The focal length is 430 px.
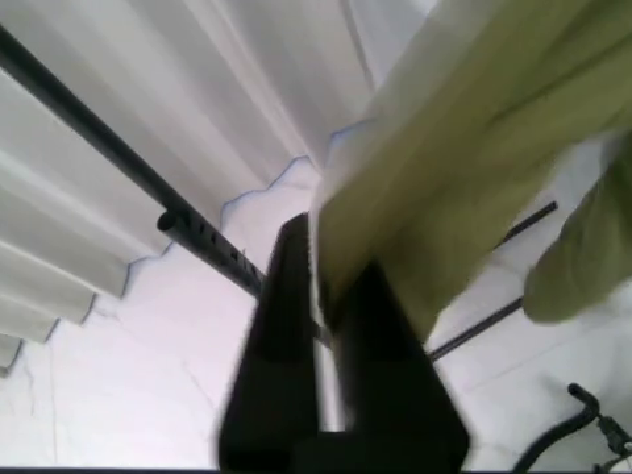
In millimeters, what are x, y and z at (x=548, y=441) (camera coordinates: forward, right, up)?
(860, 446, -396)

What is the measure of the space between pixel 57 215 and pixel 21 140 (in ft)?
0.942

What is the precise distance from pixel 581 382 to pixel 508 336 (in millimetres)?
151

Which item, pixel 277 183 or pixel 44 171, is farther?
pixel 277 183

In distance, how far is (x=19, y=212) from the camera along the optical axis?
3.520ft

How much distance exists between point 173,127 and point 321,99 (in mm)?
427

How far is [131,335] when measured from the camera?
1314mm

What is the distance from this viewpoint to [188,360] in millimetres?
1202

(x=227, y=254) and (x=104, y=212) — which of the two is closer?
(x=227, y=254)

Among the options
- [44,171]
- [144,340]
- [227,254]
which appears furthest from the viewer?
[144,340]

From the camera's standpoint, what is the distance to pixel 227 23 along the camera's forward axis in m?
0.935

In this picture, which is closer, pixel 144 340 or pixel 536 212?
pixel 536 212

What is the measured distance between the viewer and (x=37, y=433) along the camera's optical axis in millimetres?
1242

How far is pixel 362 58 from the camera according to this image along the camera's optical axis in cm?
117.3

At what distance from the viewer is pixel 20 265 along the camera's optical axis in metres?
1.157

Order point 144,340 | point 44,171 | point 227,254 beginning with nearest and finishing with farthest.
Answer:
point 227,254 < point 44,171 < point 144,340

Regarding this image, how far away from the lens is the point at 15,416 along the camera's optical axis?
1.299 meters

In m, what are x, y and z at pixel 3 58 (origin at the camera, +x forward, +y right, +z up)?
(0.249, -0.195, 0.112)

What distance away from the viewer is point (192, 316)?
127.3 centimetres

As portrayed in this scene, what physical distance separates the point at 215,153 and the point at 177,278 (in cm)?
43.3

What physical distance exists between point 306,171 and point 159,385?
78.4 centimetres

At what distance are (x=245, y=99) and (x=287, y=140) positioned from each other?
7.81 inches

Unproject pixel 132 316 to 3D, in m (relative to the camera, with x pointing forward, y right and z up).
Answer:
(1.348, -0.600, -0.261)
